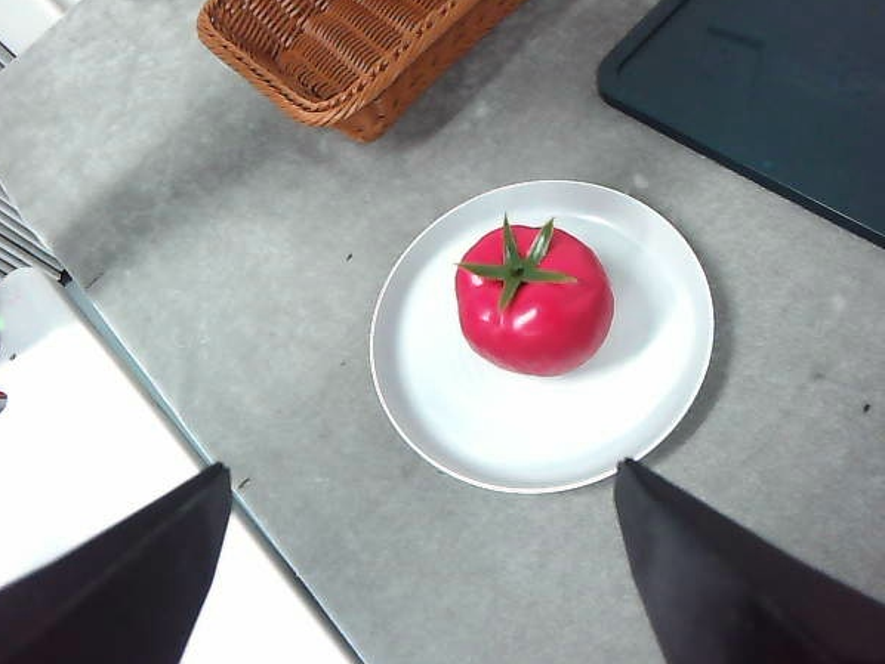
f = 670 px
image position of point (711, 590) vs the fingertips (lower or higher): Lower.
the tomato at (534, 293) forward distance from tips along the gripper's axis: 0.20 m.
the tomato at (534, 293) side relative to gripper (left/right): Right.
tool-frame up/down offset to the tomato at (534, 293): Down 0.03 m.
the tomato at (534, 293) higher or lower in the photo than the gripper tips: Higher.
